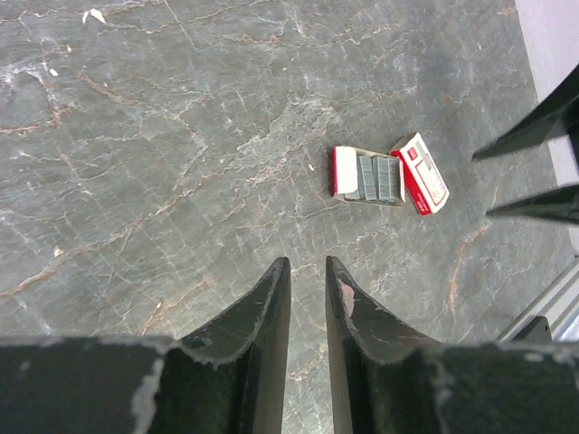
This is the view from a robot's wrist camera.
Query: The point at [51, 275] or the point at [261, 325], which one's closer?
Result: the point at [261, 325]
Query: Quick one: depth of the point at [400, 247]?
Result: 33.7 centimetres
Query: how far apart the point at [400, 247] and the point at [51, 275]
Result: 25.6 centimetres
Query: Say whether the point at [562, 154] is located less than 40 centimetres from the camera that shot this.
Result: no
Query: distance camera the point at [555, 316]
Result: 50.5 centimetres
